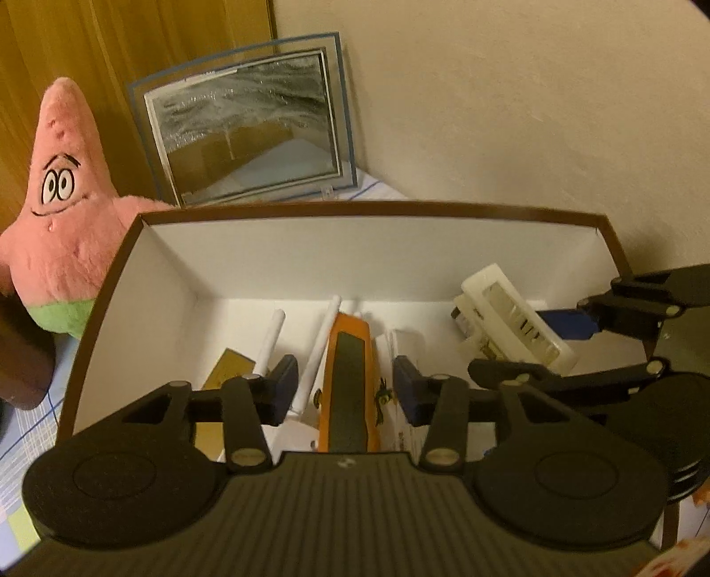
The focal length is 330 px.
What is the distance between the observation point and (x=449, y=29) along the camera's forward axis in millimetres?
195

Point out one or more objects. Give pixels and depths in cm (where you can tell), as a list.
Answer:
- gold card (224, 373)
- pink starfish plush (62, 200)
- orange cutter (349, 377): 19.4 cm

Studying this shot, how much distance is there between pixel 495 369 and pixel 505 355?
16mm

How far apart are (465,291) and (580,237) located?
10.5cm

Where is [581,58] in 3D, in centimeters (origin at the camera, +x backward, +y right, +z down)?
(-13.8, 15.3, -14.6)

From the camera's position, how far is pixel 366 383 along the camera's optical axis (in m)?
0.194

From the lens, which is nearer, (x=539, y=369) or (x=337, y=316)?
(x=539, y=369)

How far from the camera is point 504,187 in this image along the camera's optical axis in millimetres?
262

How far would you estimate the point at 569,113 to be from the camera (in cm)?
17.3

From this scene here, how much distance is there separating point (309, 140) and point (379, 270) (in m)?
0.166

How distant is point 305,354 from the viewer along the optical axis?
261mm

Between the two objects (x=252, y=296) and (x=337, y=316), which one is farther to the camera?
(x=252, y=296)

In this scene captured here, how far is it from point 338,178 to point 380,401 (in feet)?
0.778

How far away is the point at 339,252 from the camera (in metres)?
0.228

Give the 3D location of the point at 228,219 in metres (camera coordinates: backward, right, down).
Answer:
(-0.204, -0.077, -0.040)

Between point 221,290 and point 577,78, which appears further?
point 221,290

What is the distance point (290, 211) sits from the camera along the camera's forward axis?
19.8 centimetres

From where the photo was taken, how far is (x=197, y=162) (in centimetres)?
30.0
